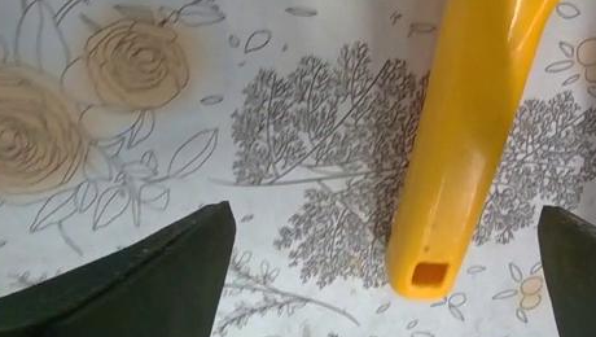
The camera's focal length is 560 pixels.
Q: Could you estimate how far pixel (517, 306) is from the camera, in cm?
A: ~21.7 centimetres
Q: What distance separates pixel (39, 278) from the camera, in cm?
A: ~19.2 centimetres
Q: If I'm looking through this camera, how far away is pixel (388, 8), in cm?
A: ~16.1 centimetres
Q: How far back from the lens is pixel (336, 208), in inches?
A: ~7.5 inches
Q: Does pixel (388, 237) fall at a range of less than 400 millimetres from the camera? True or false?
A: true
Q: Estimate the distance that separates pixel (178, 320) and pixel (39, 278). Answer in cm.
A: ~9.2 centimetres
